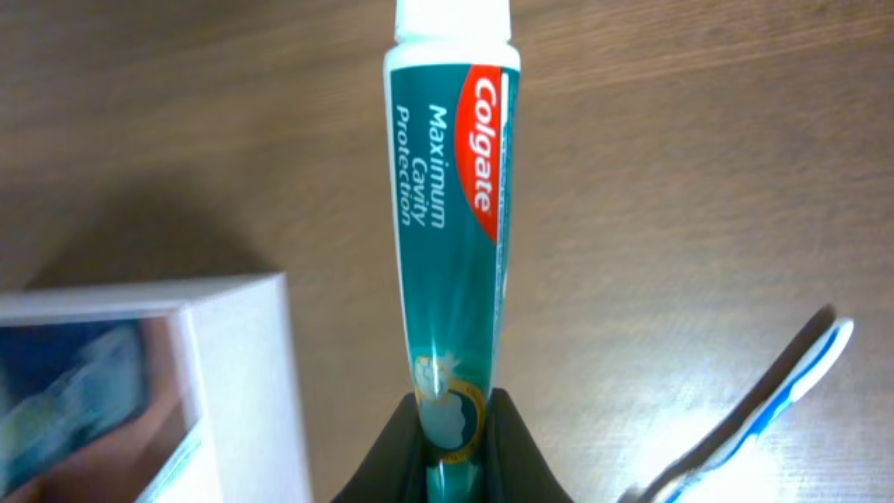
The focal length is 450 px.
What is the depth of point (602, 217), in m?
0.258
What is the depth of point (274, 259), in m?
0.283
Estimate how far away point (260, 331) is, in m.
0.249
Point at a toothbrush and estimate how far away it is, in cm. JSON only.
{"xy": [782, 405], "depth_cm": 25.4}
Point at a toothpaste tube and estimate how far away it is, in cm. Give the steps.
Pixel: (450, 210)
Endpoints: (397, 251), (507, 251)
Size in pixels = 507 - 397 = 110 px
Actual size ≈ 1.9 cm
Distance from the camera = focal length * actual size / size in pixels = 450 * 1.9 / 110 = 7.8 cm
